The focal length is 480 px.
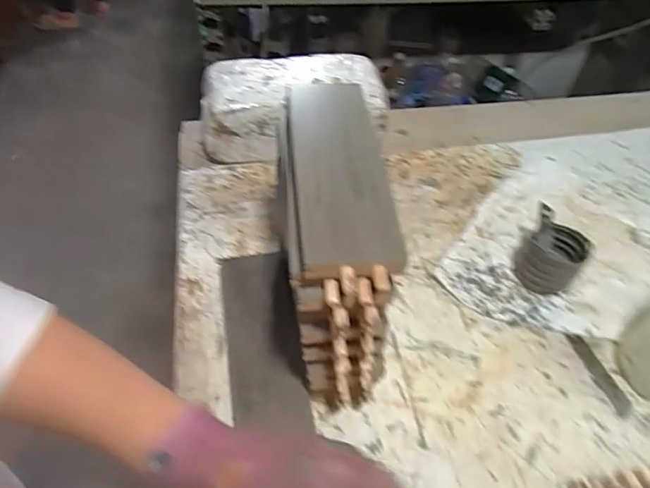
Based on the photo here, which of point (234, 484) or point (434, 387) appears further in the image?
point (434, 387)

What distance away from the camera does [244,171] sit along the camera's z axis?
681 mm

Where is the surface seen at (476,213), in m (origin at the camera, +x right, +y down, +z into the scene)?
(0.200, -0.040, 0.632)

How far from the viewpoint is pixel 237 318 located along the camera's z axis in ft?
1.551

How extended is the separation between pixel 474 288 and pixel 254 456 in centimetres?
34.4

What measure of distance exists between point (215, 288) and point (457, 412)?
0.285 metres

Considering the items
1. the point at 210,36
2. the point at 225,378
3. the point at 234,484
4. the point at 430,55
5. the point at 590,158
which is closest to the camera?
the point at 234,484

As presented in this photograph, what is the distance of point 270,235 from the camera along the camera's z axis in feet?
1.964

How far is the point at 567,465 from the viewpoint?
0.431 meters

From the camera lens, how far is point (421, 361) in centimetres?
49.0

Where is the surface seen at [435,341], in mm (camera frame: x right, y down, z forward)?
(116, 103, 507)

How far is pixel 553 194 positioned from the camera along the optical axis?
0.635m

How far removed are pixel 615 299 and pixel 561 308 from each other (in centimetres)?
6.9

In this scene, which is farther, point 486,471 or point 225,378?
point 225,378

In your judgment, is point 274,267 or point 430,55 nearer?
point 274,267

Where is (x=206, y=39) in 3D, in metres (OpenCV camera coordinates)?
(-0.321, -0.556, 1.306)

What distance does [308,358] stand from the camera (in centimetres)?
38.4

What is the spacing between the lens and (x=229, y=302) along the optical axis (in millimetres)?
486

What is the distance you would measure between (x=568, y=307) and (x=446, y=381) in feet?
0.560

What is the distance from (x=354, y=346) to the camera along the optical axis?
383mm

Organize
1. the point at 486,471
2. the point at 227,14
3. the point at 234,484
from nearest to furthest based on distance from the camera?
1. the point at 234,484
2. the point at 486,471
3. the point at 227,14

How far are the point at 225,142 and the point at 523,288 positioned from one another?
0.427m

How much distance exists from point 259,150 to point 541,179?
393mm
